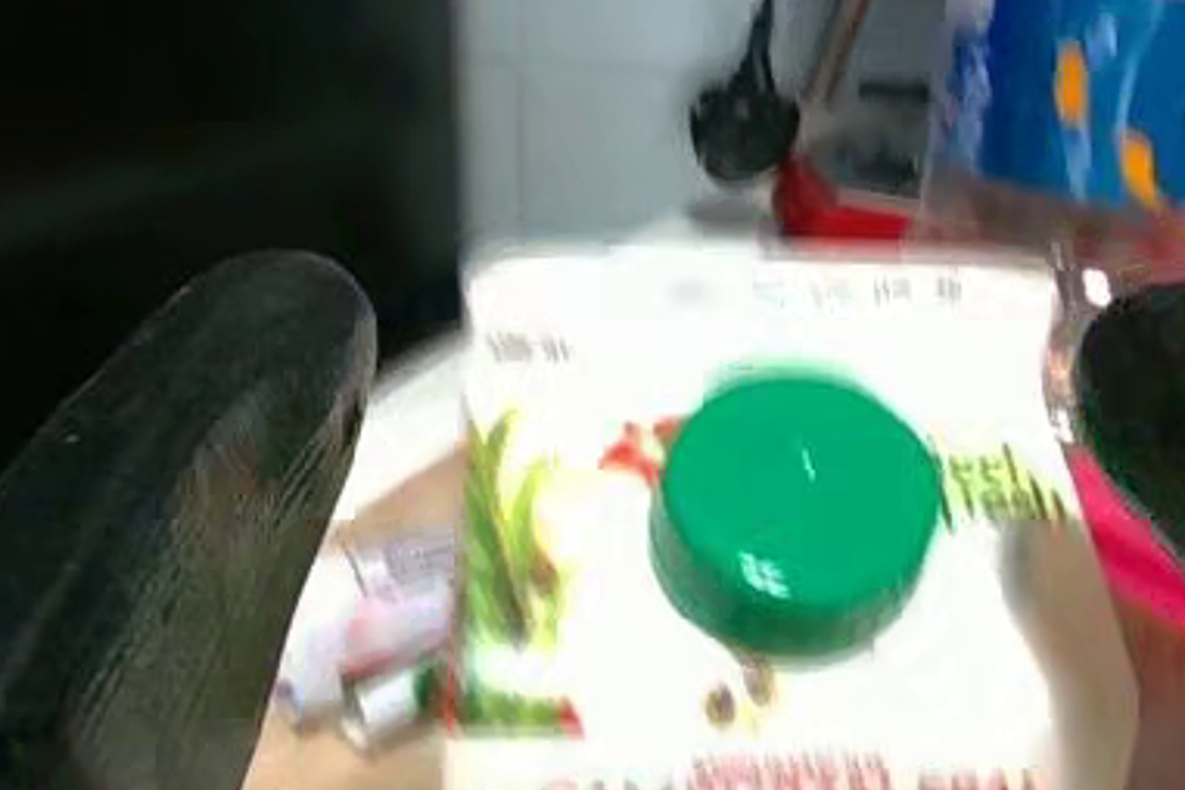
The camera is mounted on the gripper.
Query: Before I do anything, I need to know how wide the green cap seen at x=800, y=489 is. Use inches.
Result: 0.9
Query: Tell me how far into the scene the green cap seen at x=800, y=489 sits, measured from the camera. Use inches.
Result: 4.6
